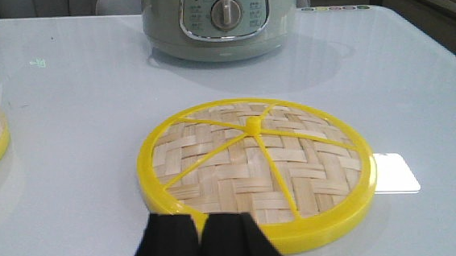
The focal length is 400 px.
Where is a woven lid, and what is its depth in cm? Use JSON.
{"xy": [255, 163], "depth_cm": 34.4}
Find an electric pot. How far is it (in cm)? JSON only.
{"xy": [217, 6], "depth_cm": 53.4}
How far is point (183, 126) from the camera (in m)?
0.418
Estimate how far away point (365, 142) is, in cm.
38.6
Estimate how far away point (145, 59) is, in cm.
65.2
